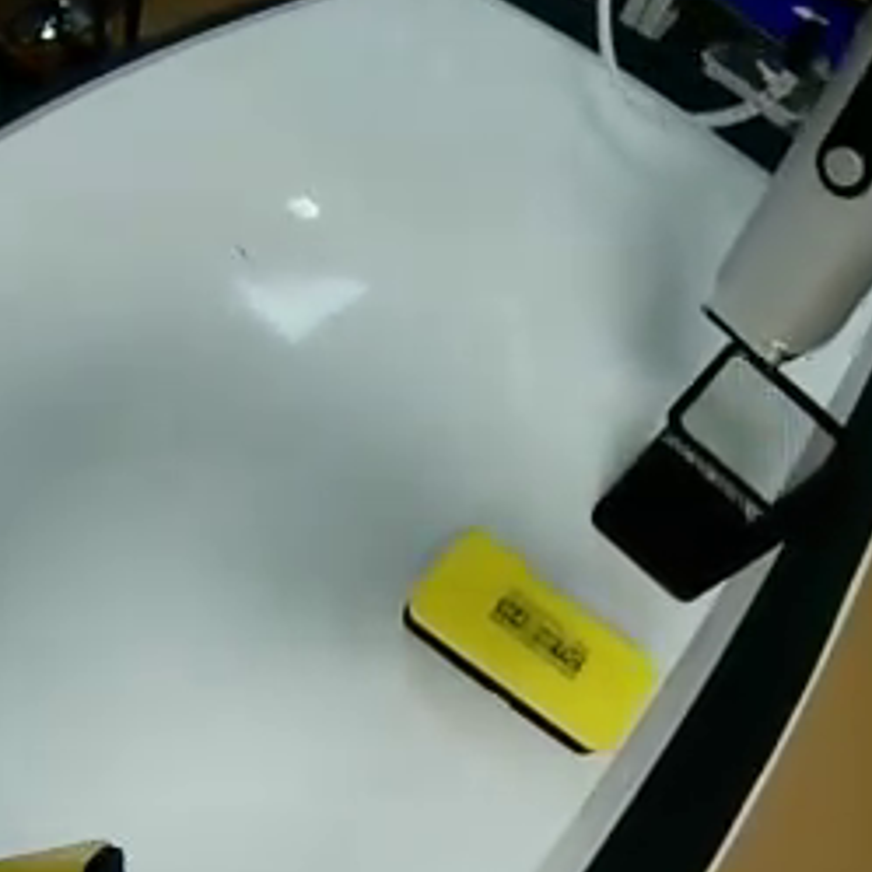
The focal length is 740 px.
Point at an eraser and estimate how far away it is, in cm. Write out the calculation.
Position in the image: (527, 642)
Edges: (429, 564), (635, 721)
Apparent size = √((635 − 429)² + (721 − 564)²) = 259 px
True size ≈ 11.3 cm
Depth = focal length × true size / apparent size = 740 × 11.3 / 259 = 32.3 cm
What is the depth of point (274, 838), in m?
0.270
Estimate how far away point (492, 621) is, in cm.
31.6
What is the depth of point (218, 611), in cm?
30.0
